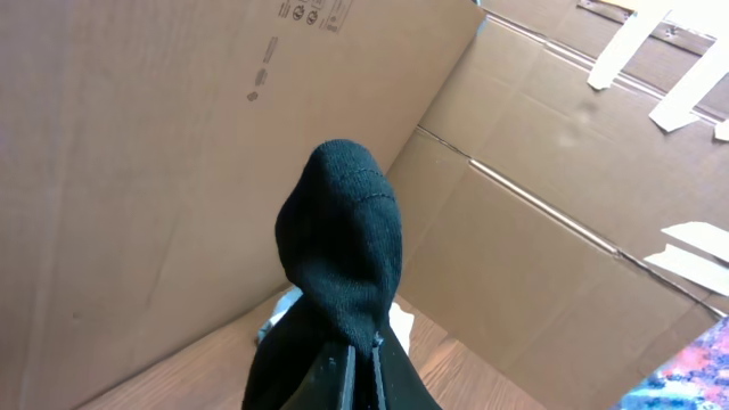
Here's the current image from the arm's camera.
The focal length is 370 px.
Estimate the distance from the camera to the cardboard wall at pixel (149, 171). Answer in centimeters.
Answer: 37.7
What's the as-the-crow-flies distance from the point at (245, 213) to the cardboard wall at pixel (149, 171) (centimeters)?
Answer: 20.9
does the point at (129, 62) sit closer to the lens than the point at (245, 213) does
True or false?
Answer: true
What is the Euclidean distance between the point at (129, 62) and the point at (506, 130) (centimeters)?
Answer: 79.1
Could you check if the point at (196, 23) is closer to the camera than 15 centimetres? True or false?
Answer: false
